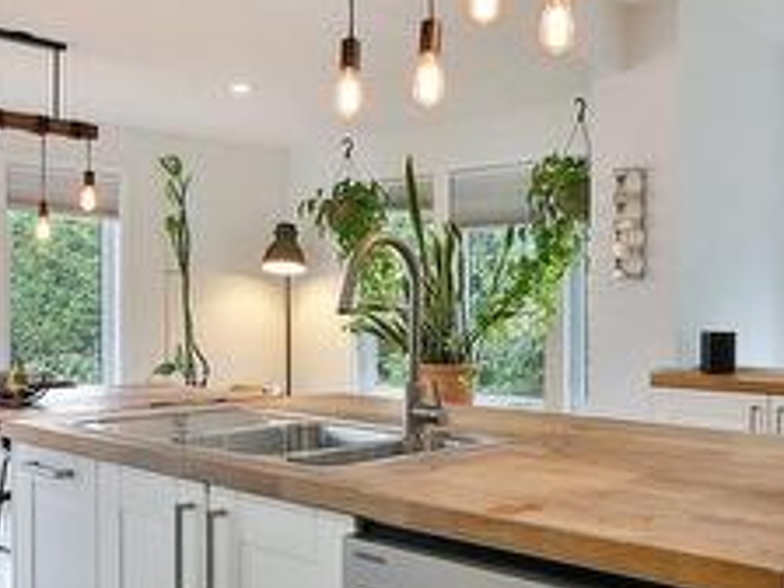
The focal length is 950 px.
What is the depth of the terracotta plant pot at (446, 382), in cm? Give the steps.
Edge pixels: (420, 383), (474, 383)
Actual span ≈ 21.2 cm
Apparent span = 474 − 420 = 54 px
Depth = focal length × actual span / apparent span = 950 × 21.2 / 54 = 373.0 cm
